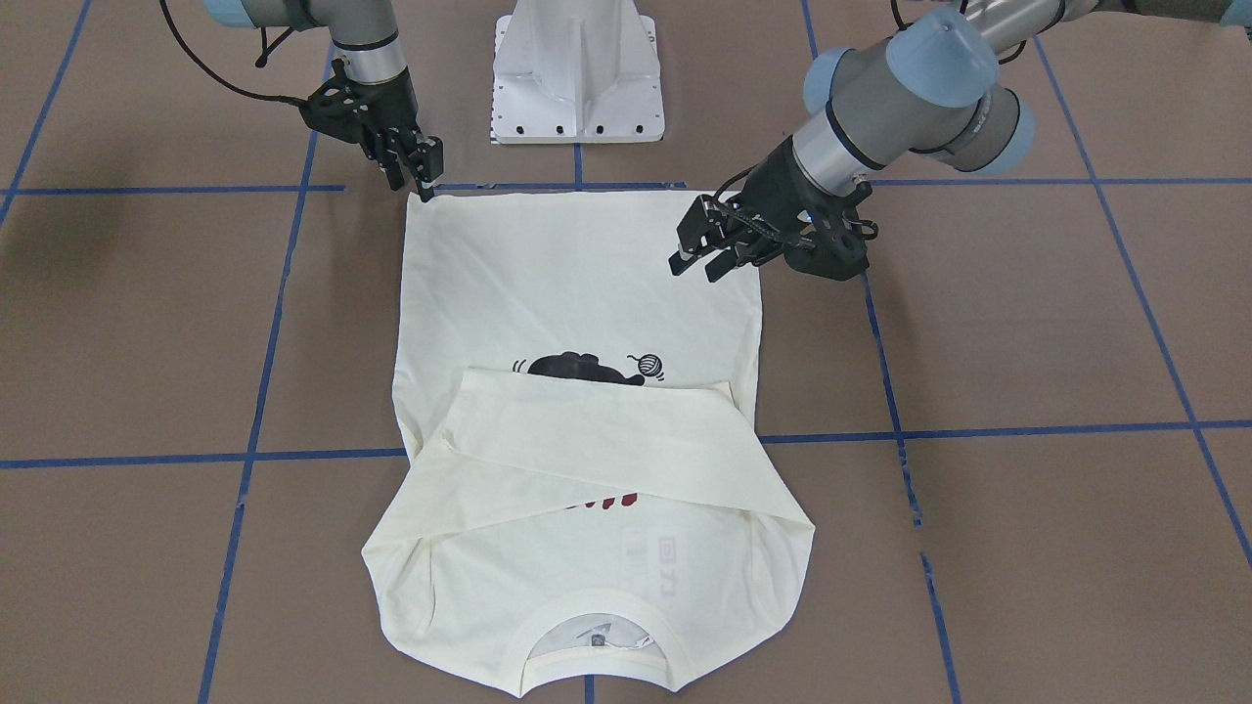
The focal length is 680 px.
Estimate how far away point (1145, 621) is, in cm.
78.0
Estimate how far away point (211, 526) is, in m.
0.774
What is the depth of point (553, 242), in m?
0.955
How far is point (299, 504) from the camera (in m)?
0.787
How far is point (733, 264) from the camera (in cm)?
72.1
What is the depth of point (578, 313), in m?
0.907
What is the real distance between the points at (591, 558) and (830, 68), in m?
0.587
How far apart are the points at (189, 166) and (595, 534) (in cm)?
79.0
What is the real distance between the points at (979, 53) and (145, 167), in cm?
106.8
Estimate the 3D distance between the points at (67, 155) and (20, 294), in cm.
22.9
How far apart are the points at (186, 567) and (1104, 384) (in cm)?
115.6
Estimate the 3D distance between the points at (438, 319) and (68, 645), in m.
0.524
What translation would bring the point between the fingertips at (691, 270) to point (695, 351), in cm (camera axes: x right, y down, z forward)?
2.1, 8.7, 15.3
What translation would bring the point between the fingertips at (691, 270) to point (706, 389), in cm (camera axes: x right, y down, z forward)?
3.1, 13.6, 12.3
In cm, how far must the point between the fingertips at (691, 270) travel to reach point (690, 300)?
19.0
